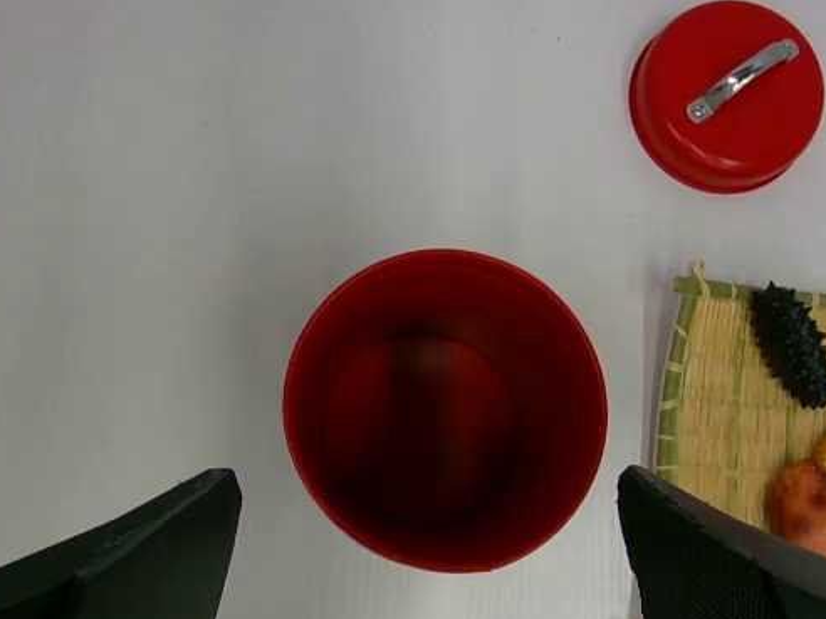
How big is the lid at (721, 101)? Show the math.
Actual size ≈ 10.7 cm
Endpoints: (659, 164), (795, 29)
Apparent size = √((795 − 659)² + (164 − 29)²) = 192 px
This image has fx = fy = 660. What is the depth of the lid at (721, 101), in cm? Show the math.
Depth = focal length × actual size ÷ apparent size = 660 × 10.7 ÷ 192 = 36.8 cm
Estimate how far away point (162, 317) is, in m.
0.357
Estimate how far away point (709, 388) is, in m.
0.362
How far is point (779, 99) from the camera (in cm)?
36.3
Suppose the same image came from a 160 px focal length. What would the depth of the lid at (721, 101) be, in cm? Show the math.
Depth = focal length × actual size ÷ apparent size = 160 × 10.7 ÷ 192 = 8.9 cm
